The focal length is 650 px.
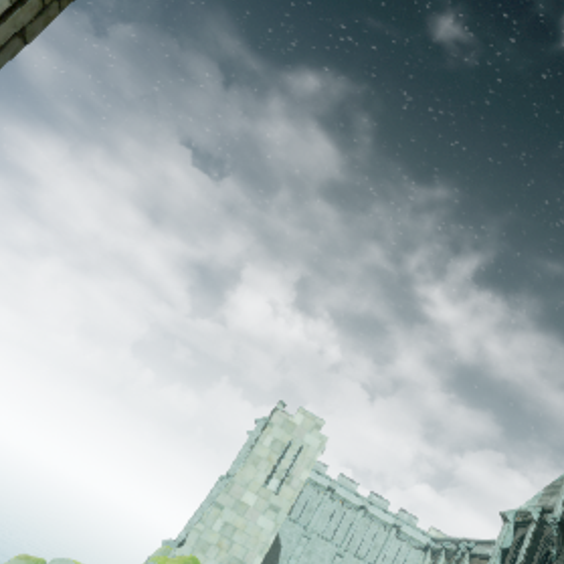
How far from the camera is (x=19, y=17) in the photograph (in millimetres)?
7016

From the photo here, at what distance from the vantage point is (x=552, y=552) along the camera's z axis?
30683 mm

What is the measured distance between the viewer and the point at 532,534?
34145 millimetres

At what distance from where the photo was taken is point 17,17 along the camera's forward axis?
275 inches

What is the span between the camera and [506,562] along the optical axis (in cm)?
3634

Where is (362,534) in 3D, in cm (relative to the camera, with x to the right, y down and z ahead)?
(838, 2440, 6121)

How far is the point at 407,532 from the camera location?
61489 mm

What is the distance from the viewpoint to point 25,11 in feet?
23.1

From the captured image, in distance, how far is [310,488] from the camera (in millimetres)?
62242

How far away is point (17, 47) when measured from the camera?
7260mm

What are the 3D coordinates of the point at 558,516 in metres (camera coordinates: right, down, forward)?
(14.54, 12.24, 31.07)
